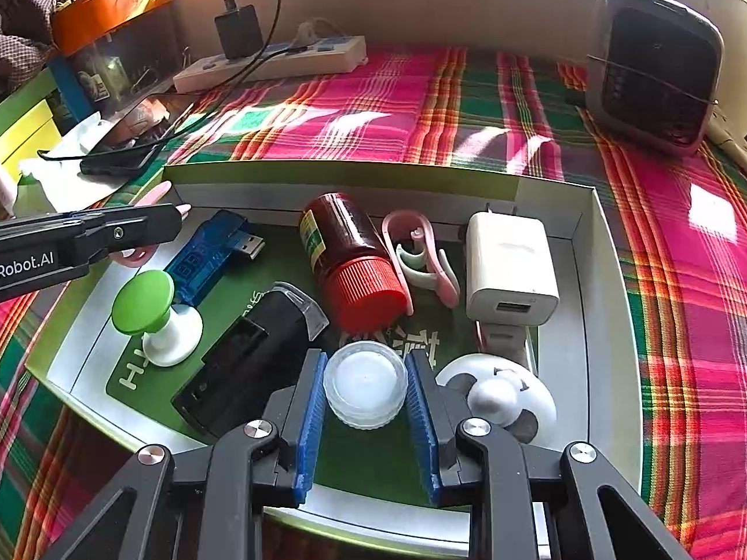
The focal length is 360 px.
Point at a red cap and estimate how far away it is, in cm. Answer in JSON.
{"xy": [365, 296], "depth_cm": 12.2}
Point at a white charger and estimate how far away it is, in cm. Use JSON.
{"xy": [510, 270], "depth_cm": 11.7}
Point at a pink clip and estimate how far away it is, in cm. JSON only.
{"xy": [404, 223], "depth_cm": 15.9}
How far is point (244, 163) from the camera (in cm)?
17.9
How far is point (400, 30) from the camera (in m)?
0.396
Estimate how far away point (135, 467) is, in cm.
5.8
